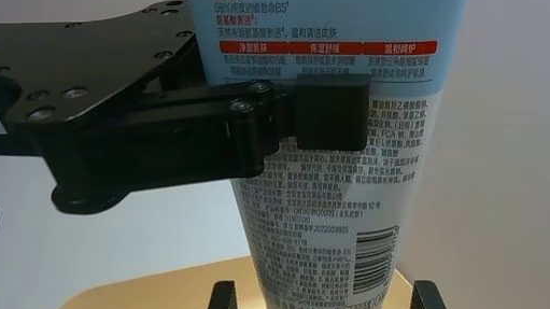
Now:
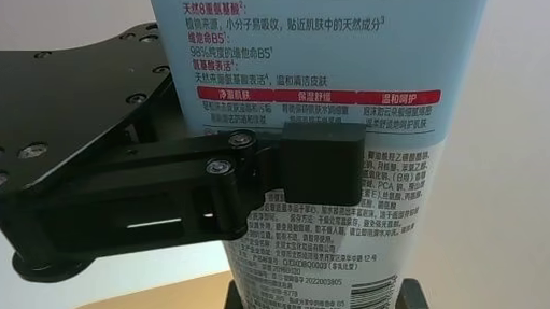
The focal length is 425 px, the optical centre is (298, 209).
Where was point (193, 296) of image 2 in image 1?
[199, 282]
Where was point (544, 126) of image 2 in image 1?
[543, 119]
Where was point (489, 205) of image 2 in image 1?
[489, 196]
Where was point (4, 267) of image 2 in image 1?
[17, 251]
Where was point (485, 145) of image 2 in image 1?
[486, 138]
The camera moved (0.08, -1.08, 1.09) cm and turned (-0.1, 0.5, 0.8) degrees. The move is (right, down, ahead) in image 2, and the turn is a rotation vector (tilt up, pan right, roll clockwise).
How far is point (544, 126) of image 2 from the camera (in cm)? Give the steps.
Match in image 1: (543, 119)
Lens distortion: small
Without the rotation = (543, 119) rotated by (0.1, -0.5, -0.8) degrees = (537, 115)
Disparity in y = 115 - 126 = -11 px
Pixels from centre = 115 - 209 = -94 px
Depth = (focal length * move down - pixels from centre * move ahead) / disparity = (425 * (-1.08) - (-94) * 1.09) / (-11) = (-459 - (-102.46)) / (-11) = -356.54 / (-11) = 32.4 cm
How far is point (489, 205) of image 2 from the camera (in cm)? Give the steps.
Match in image 1: (489, 196)
Lens distortion: small
Without the rotation = (489, 196) rotated by (0.1, -0.5, -0.8) degrees = (484, 193)
Disparity in y = 193 - 205 = -12 px
Pixels from centre = 193 - 209 = -16 px
Depth = (focal length * move down - pixels from centre * move ahead) / disparity = (425 * (-1.08) - (-16) * 1.09) / (-12) = (-459 - (-17.44)) / (-12) = -441.56 / (-12) = 36.8 cm
